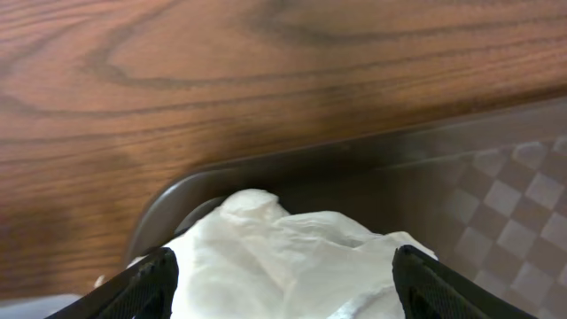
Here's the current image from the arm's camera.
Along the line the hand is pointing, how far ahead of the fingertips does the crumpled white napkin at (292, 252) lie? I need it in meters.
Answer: About 0.028 meters, forward only.
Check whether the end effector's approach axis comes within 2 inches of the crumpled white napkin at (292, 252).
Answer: yes
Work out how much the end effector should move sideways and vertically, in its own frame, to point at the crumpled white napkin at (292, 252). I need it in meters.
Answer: Move the gripper 0.004 meters right and 0.023 meters down.
